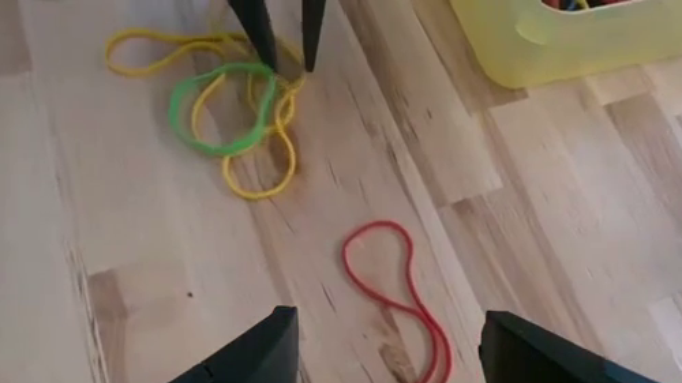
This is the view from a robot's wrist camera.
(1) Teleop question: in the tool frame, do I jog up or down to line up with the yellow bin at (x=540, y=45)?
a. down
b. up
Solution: b
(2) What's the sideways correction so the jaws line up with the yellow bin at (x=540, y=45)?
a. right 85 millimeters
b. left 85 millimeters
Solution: a
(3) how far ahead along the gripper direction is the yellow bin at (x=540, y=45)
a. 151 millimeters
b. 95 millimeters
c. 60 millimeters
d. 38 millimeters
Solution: a
